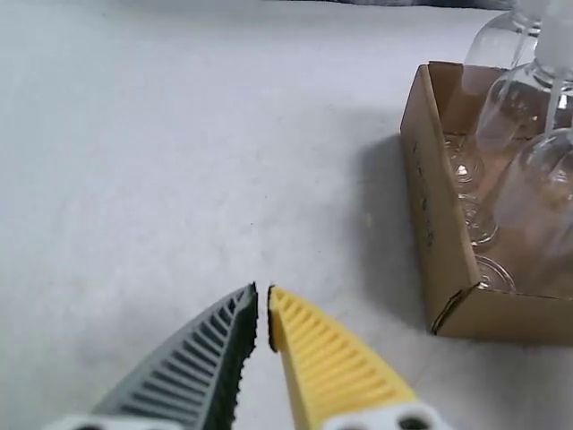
Can you tell how much farther the camera is from the spot at 159,38 than from the spot at 327,126? (Unit: m) Reply in plain English.
Relative to the spot at 327,126, the spot at 159,38 is further back by 0.062 m.
Compare the depth of the spot at 278,126 and the spot at 322,307. Which is farther? Reply in plain English.
Looking at the spot at 278,126 and the spot at 322,307, the one further back is the spot at 278,126.
Guess how far the spot at 405,88 is from the lens. (Unit: m) Reply in plain English.
From the lens, the spot at 405,88 is about 0.308 m away.
Find the difference in distance from the camera, the spot at 176,144 versus the spot at 385,331. (Unit: m) Reply in plain English.
The extra depth of the spot at 176,144 over the spot at 385,331 is 0.074 m.
How far is the spot at 278,126 from the spot at 405,88? (Unit: m) Reply in plain English.
The segment joining the spot at 278,126 and the spot at 405,88 has a length of 0.107 m.
